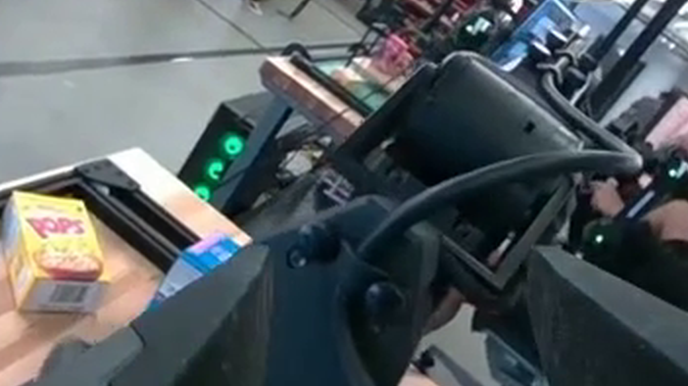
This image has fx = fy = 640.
The scene depth at pixel [79, 167] is 77 centimetres.
For pixel [196, 208] versus pixel [281, 6], closer to the camera is pixel [196, 208].
Looking through the camera, pixel [12, 385] is about 51 centimetres away.
